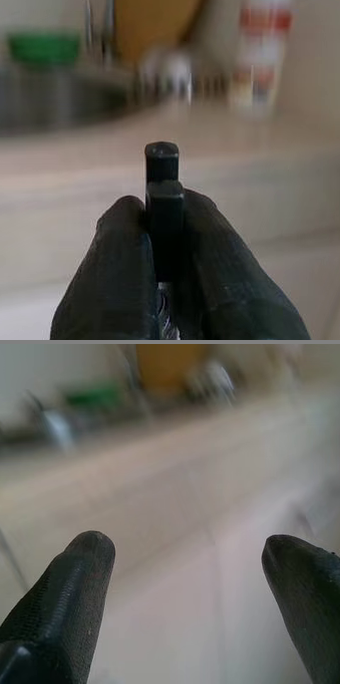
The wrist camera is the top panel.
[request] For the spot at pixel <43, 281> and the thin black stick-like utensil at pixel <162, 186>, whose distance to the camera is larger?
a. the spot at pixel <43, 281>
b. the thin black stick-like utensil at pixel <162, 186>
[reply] a.
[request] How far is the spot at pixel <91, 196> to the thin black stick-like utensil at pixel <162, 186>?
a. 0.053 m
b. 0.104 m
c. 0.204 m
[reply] c.
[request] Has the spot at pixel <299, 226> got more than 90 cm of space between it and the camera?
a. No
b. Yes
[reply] a.
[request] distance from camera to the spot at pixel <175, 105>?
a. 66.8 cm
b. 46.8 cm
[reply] b.
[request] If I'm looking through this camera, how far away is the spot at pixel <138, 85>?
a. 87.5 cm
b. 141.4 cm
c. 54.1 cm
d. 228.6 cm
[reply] c.
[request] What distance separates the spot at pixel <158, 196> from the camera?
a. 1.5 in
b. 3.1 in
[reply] b.
